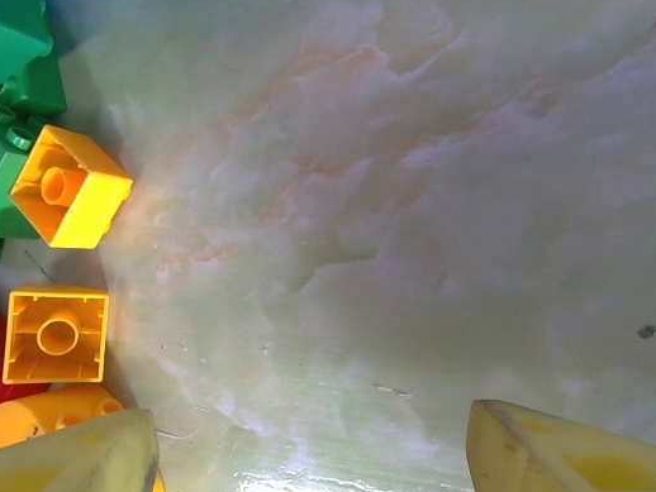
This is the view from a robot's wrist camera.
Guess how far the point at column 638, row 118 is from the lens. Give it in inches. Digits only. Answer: 4.6
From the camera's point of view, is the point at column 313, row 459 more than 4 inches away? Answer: Yes
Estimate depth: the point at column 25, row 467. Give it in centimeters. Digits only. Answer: 6.9
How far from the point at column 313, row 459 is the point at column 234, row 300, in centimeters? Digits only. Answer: 5.5
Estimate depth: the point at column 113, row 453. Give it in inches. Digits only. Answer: 2.9
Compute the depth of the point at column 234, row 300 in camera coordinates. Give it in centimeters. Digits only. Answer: 16.1
